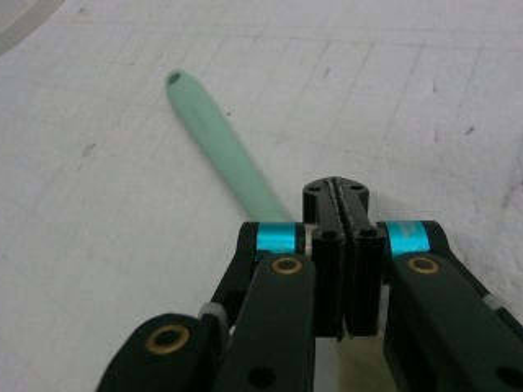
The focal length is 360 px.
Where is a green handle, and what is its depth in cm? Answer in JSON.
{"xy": [198, 111], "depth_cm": 15.9}
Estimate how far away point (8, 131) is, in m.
0.223
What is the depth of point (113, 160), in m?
0.169
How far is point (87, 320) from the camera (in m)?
0.136
